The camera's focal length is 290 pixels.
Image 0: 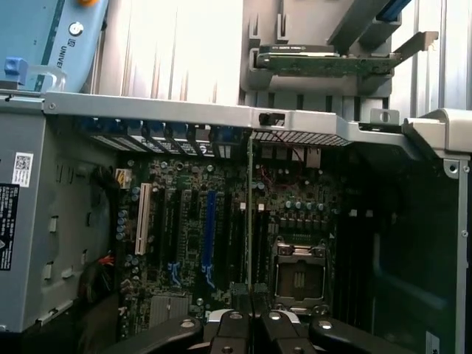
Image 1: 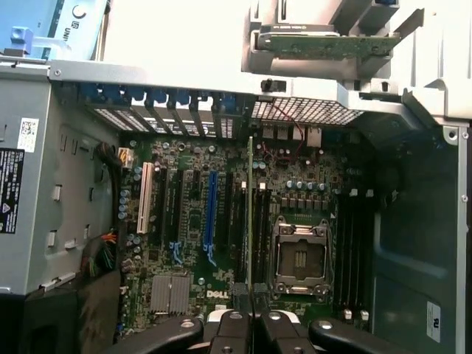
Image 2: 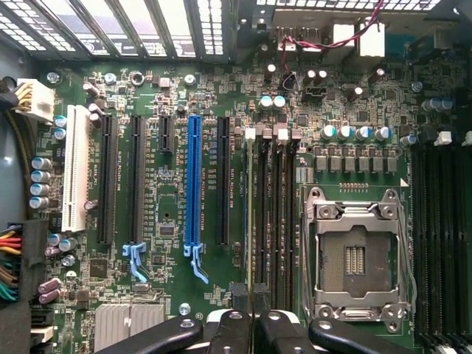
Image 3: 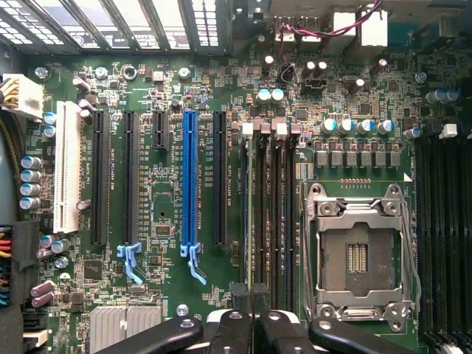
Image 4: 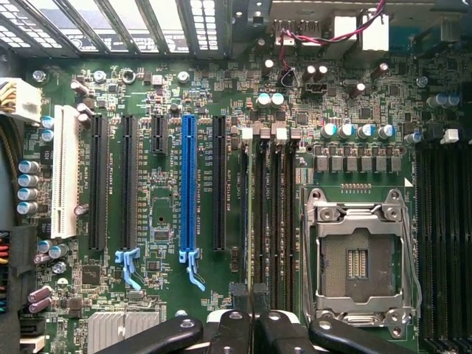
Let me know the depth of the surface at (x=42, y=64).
Close to 20.2 cm.
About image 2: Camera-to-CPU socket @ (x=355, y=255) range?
Approximately 20.8 cm.
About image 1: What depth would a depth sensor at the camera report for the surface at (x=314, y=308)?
Roughly 36.0 cm from the viewpoint.
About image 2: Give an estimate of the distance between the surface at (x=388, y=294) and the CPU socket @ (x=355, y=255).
My estimate is 3.5 cm.
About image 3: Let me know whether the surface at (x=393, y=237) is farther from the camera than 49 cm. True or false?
False
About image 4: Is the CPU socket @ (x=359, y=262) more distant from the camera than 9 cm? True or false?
True
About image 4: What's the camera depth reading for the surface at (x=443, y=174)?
I'd estimate 20.4 cm.
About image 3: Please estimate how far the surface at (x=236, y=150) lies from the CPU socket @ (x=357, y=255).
Around 11.1 cm.
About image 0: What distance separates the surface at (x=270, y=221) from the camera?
Around 36.6 cm.
